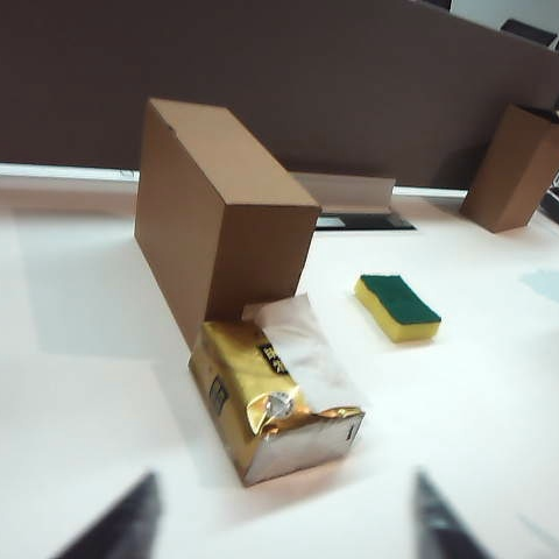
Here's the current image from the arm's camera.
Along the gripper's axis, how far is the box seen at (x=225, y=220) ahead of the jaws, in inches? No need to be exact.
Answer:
Looks like 13 in.
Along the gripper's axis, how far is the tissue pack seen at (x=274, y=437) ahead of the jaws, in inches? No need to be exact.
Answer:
Looks like 9 in.
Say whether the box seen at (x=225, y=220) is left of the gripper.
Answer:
Yep
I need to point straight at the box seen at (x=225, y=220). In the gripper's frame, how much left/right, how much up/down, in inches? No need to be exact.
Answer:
The gripper should go 3 in left and 3 in down.
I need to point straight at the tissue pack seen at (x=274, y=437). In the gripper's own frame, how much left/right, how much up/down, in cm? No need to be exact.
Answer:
Move 4 cm left and 21 cm down.
